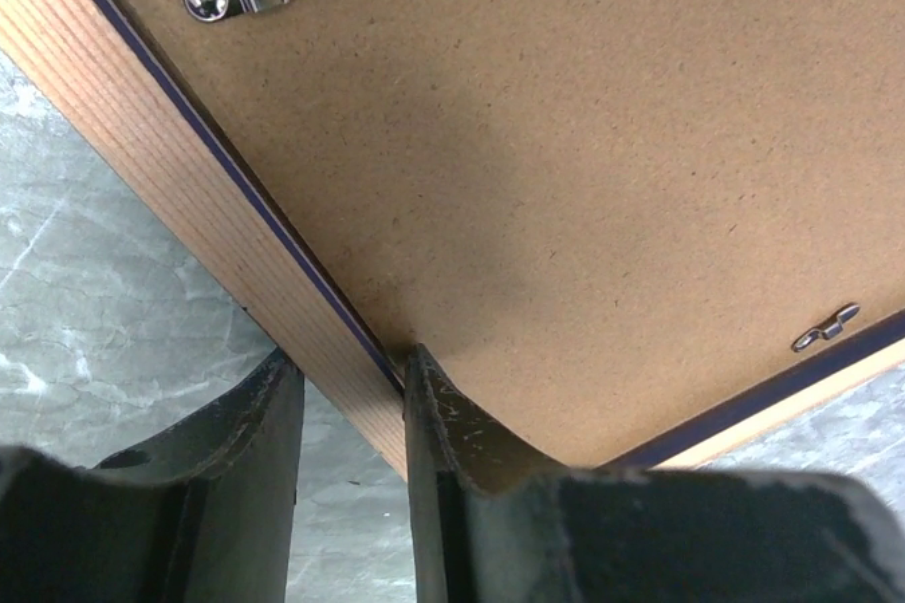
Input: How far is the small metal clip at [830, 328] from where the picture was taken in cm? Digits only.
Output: 19.3
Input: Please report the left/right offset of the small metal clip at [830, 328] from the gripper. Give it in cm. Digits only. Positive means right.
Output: +15.7
